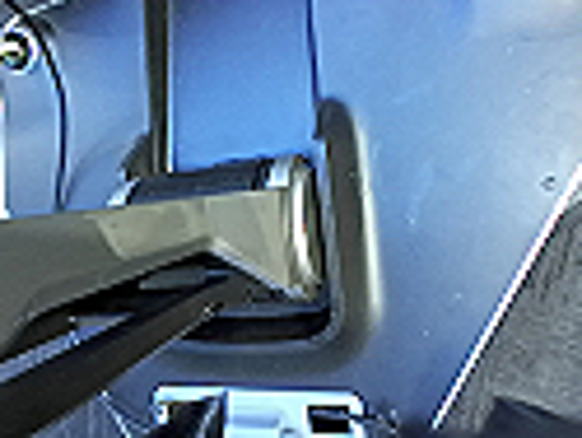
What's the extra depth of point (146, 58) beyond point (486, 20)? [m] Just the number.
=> 0.106
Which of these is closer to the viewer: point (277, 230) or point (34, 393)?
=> point (34, 393)
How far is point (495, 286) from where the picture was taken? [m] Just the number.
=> 0.350
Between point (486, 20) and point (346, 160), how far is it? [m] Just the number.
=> 0.168
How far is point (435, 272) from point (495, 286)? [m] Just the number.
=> 0.050
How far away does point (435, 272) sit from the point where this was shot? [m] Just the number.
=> 0.366
